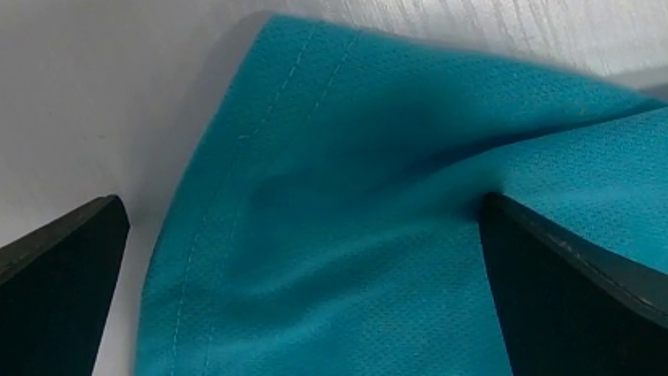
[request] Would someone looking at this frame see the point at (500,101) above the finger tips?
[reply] Yes.
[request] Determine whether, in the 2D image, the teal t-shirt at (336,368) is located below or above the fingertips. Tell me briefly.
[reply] In the 2D image, the teal t-shirt at (336,368) is below the fingertips.
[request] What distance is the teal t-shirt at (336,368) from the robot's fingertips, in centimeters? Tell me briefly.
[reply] My estimate: 4.6 cm.
